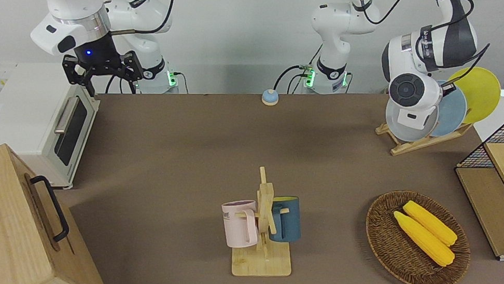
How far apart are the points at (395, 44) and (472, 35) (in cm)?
14.2
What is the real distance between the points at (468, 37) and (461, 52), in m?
0.03
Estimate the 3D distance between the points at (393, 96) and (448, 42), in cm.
14.4
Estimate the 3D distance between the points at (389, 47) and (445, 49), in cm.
11.5
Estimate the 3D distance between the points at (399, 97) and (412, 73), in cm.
5.4
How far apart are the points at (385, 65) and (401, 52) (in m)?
0.05
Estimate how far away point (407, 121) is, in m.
0.83
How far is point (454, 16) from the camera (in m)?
0.66
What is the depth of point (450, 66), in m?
0.69
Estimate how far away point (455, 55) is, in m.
0.66
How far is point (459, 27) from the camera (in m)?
0.64
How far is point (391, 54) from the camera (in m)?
0.73
